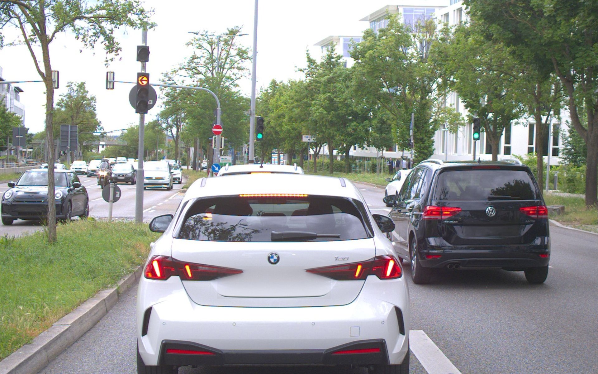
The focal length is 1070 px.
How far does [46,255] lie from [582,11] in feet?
35.6

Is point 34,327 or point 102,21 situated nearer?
point 34,327

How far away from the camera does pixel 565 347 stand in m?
9.17

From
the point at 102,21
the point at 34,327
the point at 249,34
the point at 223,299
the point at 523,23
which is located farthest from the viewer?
the point at 249,34

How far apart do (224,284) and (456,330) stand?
432 cm

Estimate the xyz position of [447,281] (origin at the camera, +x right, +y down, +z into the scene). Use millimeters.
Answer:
(1799, 1173, 12798)

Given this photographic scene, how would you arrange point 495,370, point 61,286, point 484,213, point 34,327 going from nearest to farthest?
point 495,370 < point 34,327 < point 61,286 < point 484,213

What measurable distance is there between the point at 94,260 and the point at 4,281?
2.24m

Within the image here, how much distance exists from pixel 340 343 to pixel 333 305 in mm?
234

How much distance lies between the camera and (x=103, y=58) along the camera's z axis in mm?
15188

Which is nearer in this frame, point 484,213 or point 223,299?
point 223,299

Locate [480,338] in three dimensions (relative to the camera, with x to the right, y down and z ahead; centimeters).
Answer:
(168, 141, 975)

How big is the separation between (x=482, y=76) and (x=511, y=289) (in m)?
25.0

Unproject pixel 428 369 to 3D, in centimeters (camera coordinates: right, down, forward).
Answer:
(101, 142, 817)

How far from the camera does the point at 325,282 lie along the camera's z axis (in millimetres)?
6490

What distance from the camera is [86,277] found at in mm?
12153

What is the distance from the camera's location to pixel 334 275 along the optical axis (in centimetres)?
646

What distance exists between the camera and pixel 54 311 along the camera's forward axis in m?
9.43

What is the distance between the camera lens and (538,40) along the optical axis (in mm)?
32277

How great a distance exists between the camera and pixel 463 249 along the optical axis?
41.9 ft

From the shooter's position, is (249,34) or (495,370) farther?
(249,34)

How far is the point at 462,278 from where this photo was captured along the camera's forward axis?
13071mm

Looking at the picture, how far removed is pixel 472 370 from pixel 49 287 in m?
4.71
